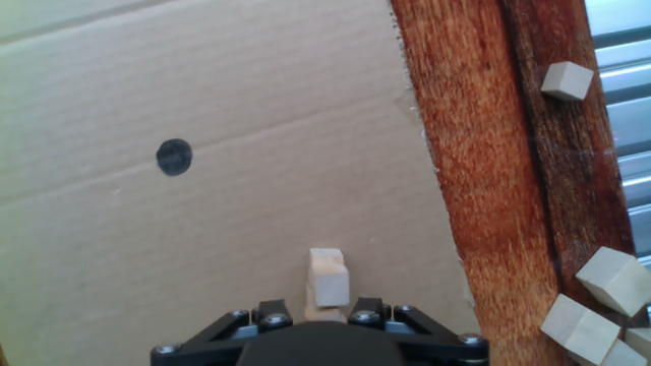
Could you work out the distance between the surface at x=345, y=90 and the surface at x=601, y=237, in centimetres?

21.5

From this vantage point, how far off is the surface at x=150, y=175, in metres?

0.279

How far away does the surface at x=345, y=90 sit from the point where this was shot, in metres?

0.293

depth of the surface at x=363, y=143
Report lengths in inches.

11.7

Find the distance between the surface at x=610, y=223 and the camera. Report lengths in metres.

0.333

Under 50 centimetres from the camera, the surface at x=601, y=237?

yes

